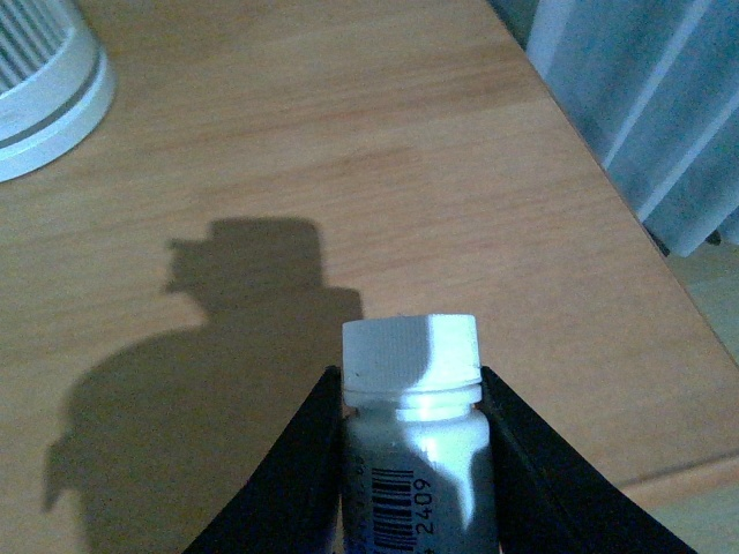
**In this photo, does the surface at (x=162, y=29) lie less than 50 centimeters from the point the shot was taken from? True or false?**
True

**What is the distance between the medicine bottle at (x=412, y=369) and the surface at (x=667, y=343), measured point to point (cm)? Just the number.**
15.7

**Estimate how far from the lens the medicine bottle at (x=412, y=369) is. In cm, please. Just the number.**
7.9

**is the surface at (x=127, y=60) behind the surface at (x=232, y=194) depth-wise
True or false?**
True

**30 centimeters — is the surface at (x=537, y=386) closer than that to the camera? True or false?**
True

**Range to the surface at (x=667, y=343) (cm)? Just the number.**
18.6

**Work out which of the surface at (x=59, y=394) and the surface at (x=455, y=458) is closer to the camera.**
surface at (x=455, y=458)

